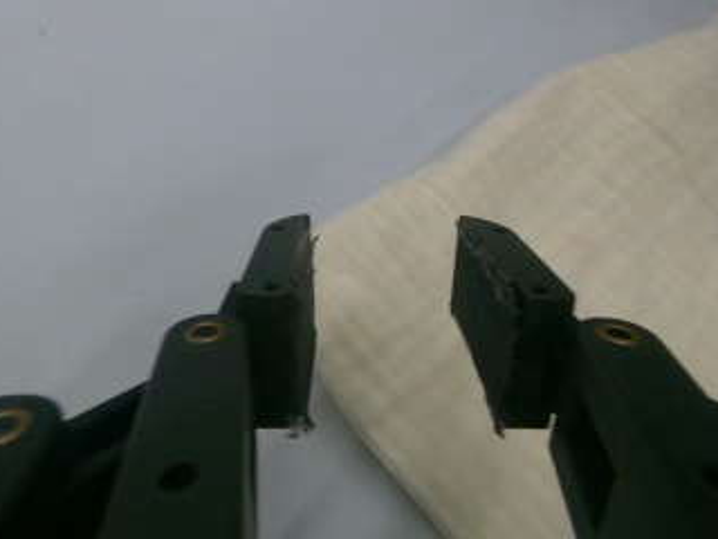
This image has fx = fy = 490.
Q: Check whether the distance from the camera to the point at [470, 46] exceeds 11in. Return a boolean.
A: False
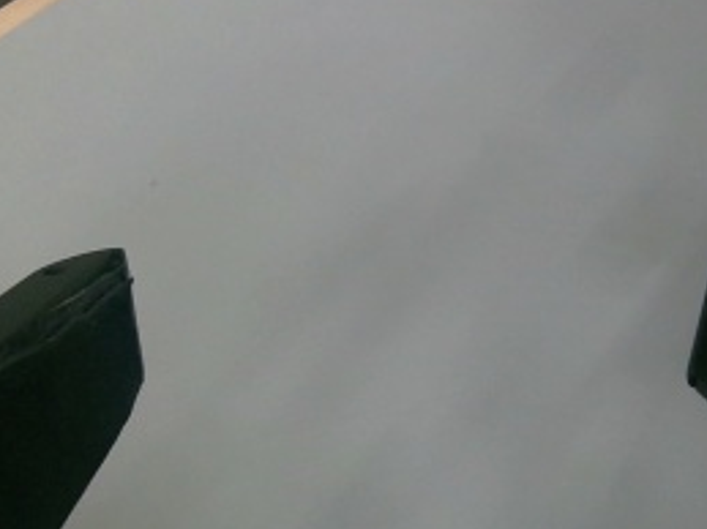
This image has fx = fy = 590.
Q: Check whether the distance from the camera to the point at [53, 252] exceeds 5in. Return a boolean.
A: True
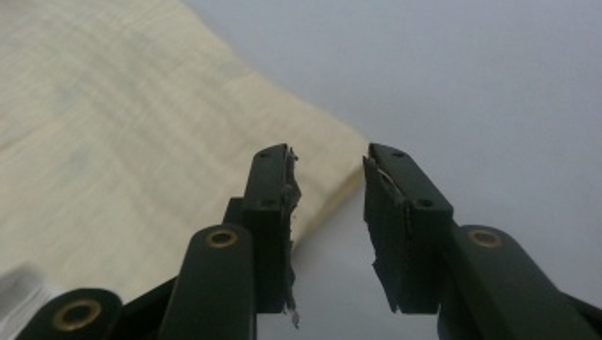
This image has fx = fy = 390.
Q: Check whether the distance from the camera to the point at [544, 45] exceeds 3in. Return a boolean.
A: True
